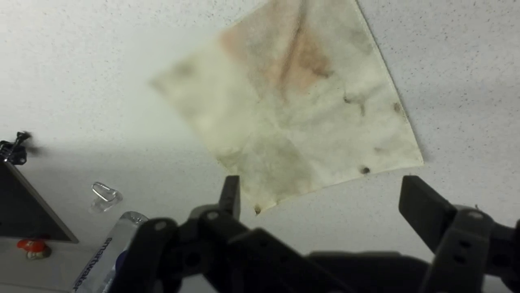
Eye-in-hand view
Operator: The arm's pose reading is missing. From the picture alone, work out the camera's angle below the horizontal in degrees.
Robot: 50 deg.
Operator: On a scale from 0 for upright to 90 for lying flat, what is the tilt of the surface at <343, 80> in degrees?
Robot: 88 deg.
